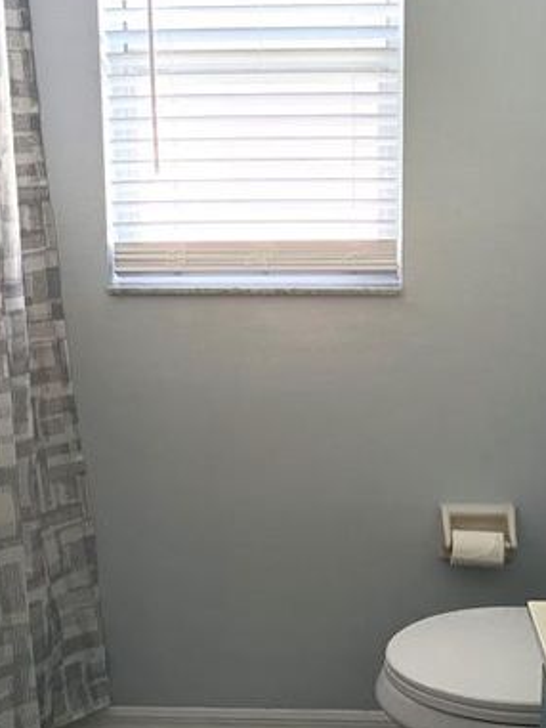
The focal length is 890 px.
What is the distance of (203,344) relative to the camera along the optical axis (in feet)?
6.96

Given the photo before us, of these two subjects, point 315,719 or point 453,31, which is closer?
point 453,31

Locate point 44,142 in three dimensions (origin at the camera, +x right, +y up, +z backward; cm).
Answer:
(-53, 52, -205)

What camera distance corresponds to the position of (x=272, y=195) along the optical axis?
81.0 inches

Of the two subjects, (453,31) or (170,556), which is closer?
(453,31)

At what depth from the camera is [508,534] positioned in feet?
6.92

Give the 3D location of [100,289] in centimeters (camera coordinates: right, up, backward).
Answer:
(-41, 18, -212)

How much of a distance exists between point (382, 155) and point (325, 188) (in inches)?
6.0

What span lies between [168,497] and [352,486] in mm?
448

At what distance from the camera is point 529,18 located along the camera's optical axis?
1.88 meters

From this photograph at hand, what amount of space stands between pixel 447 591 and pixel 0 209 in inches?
53.8

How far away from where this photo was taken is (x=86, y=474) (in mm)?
2213

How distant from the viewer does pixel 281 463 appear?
2.18m

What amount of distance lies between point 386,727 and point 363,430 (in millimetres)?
749

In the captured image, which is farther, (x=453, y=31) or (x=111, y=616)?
(x=111, y=616)

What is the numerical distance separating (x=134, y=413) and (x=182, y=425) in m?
0.12

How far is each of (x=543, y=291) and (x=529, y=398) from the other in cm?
26

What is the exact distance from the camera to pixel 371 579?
7.28 ft

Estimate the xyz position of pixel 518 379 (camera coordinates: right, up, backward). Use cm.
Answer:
(58, -3, -207)

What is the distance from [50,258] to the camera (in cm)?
204

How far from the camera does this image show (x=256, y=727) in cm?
233
